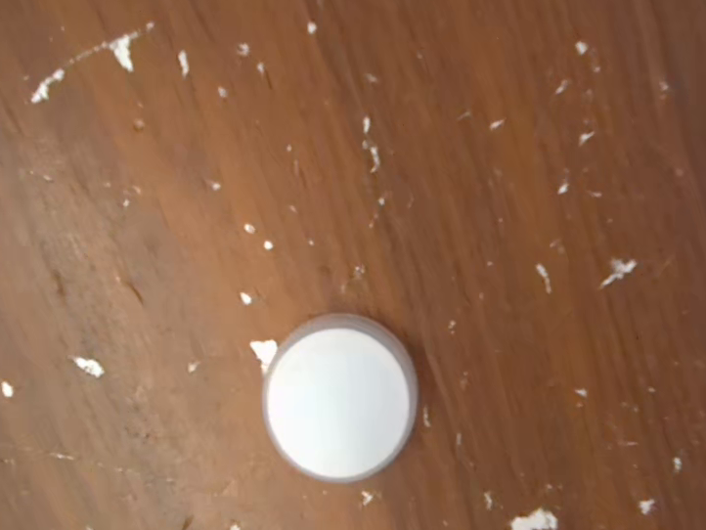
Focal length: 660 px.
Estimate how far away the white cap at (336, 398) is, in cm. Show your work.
Real size: about 4.1 cm
Opposite edges: (263, 398), (417, 398)
Apparent size = 417 - 263 = 154 px
Depth = focal length * real size / apparent size = 660 * 4.1 / 154 = 17.6 cm
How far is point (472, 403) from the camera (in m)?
0.19
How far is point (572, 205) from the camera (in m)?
0.18
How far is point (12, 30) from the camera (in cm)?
17.0
